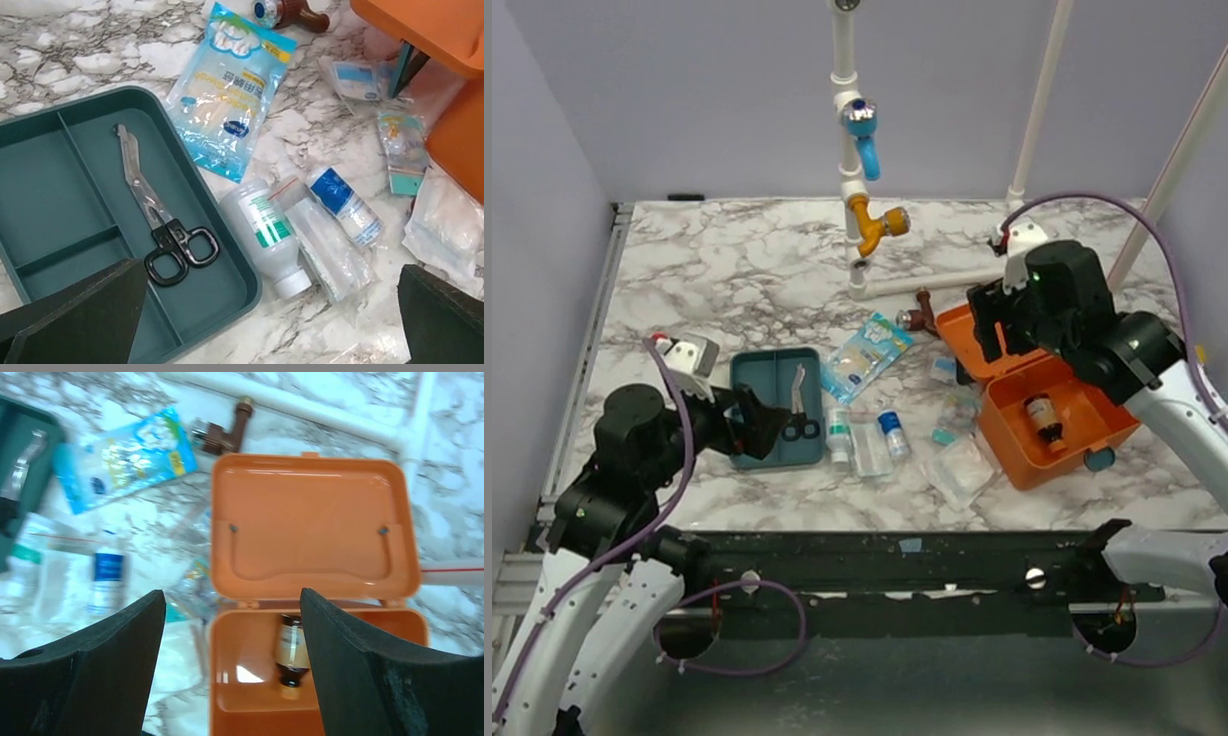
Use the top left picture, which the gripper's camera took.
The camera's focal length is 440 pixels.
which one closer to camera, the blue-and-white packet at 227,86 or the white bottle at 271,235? Looks like the white bottle.
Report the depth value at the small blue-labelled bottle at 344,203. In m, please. Around 0.399 meters.
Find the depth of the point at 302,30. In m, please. Close to 0.508 meters.
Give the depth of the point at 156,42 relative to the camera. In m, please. The point at 156,42 sits about 0.449 meters away.
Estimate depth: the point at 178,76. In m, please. Close to 0.439 meters.
